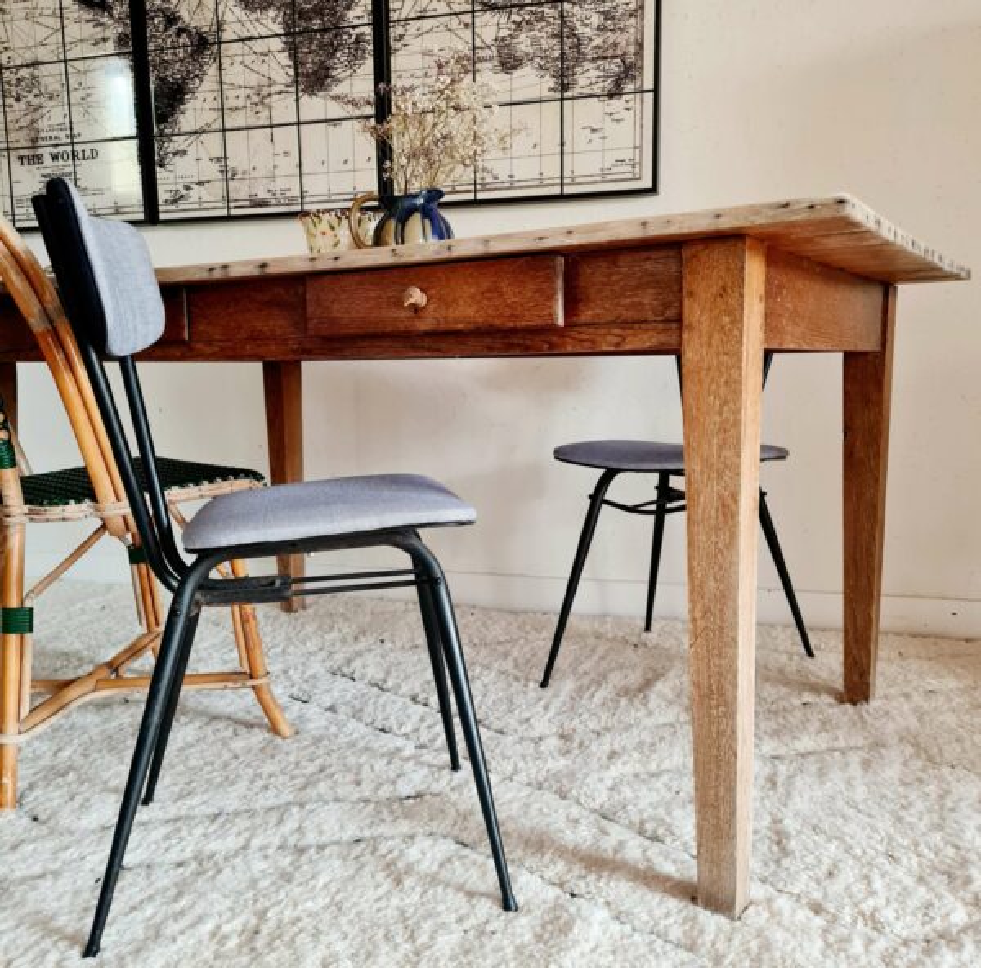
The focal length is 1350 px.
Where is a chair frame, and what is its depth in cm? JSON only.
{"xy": [244, 589], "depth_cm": 147.7}
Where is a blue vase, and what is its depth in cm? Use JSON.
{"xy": [407, 218], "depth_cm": 194.1}
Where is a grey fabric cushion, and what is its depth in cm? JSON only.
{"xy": [324, 510], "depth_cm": 147.8}
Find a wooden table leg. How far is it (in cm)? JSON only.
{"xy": [721, 546], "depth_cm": 144.3}
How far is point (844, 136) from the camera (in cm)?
241.8
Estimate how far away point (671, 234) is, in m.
1.406
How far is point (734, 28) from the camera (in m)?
2.451
